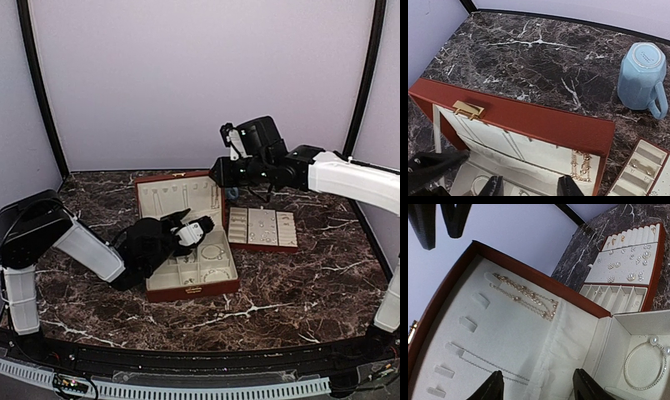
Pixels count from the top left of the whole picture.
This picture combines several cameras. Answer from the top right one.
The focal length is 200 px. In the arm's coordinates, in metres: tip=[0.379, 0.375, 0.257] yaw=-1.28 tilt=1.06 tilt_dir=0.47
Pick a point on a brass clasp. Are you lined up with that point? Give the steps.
Brass clasp: pixel (467, 109)
Where the gripper would land, going straight down: (575, 194)
Offset right in the picture ≈ -0.063 m
Offset up in the picture ≈ 0.063 m
Picture right, in the arm's axes = (cos(yaw), sin(yaw)) = (cos(-1.28), sin(-1.28)) = (0.287, -0.958)
Picture up, in the arm's axes = (-sin(yaw), cos(yaw)) = (0.958, 0.287)
Move = offset right × picture right + offset up × picture up = -0.063 × (0.287, -0.958) + 0.063 × (0.958, 0.287) = (0.042, 0.078) m
Target = tip + move = (0.379, 0.375) + (0.042, 0.078) = (0.421, 0.453) m
Length of the move = √(0.042² + 0.078²) = 0.089 m
Lined up (within 0.02 m)? 0.089 ≥ 0.02, so no
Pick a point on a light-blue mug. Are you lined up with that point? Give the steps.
Light-blue mug: pixel (642, 77)
Where the gripper would land, going straight down: (575, 194)
Offset right in the picture ≈ 0.124 m
Offset up in the picture ≈ 0.143 m
Picture right, in the arm's axes = (cos(yaw), sin(yaw)) = (cos(-1.28), sin(-1.28)) = (0.287, -0.958)
Picture up, in the arm's axes = (-sin(yaw), cos(yaw)) = (0.958, 0.287)
Move = offset right × picture right + offset up × picture up = 0.124 × (0.287, -0.958) + 0.143 × (0.958, 0.287) = (0.173, -0.078) m
Target = tip + move = (0.379, 0.375) + (0.173, -0.078) = (0.552, 0.297) m
Length of the move = √(0.173² + (-0.078)²) = 0.190 m
Lined up (within 0.02 m)? 0.190 ≥ 0.02, so no
